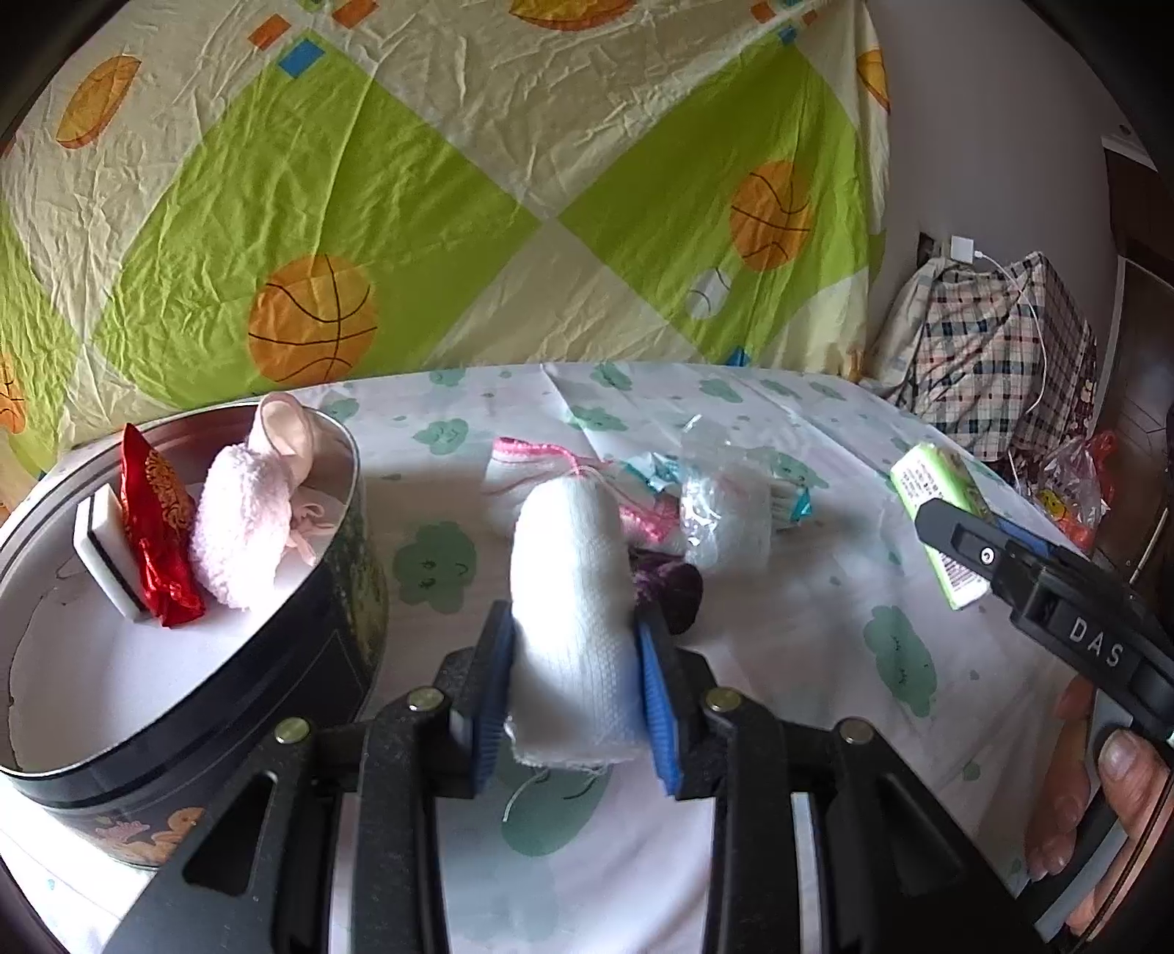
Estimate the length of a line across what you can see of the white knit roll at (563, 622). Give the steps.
Actual size ≈ 2.9 cm
Edges: (516, 626), (632, 617)
Apparent size = √((632 - 516)² + (626 - 617)²) = 116 px
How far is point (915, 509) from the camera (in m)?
0.146
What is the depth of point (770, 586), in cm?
21.6
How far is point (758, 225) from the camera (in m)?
0.455
